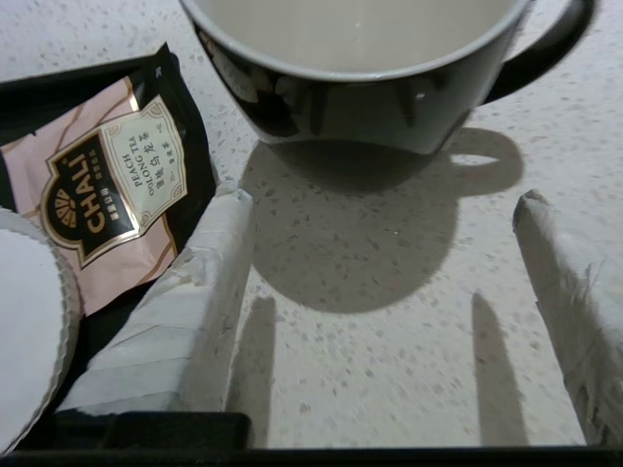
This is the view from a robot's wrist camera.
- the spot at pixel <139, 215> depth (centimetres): 16.8
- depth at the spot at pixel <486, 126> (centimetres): 18.0
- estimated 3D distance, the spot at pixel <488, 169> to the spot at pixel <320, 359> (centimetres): 10.5
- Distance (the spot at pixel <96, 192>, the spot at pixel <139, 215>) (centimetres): 2.1
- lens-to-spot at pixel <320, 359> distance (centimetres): 15.8
